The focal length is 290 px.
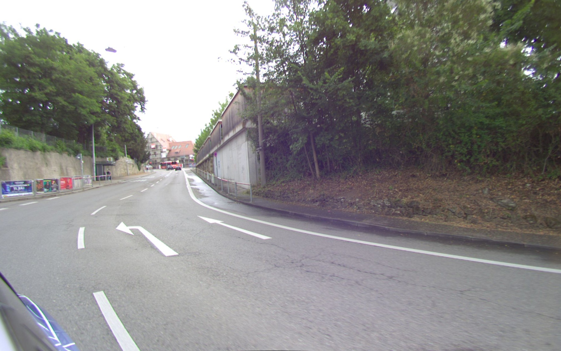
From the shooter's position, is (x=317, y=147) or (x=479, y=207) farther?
(x=317, y=147)

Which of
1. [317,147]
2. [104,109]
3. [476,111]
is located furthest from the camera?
[104,109]

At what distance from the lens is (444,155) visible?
32.3 ft

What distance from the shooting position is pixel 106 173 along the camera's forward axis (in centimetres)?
4303

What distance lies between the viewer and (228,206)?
15126 mm

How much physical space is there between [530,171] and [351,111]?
568cm

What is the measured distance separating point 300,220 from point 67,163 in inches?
1299

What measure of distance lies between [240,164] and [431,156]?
14591 mm

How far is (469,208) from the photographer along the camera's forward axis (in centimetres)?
857

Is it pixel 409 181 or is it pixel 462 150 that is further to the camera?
pixel 409 181

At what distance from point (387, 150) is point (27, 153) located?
2830 cm

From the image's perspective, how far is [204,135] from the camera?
5711cm

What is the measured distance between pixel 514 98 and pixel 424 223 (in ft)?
15.9

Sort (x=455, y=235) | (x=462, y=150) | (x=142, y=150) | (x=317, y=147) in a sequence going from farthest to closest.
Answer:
(x=142, y=150)
(x=317, y=147)
(x=462, y=150)
(x=455, y=235)

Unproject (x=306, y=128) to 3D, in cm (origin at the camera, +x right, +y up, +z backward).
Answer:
(132, 193, -1249)

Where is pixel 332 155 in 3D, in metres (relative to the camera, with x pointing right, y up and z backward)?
(2.64, 0.88, -13.53)

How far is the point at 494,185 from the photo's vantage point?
8.96 meters

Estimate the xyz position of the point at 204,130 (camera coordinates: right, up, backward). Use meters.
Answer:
(-13.95, 8.49, -57.11)

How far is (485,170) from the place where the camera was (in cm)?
952

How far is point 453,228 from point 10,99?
37.5m

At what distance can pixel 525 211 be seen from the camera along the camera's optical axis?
787 cm

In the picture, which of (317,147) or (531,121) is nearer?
(531,121)

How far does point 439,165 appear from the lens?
10.5 metres
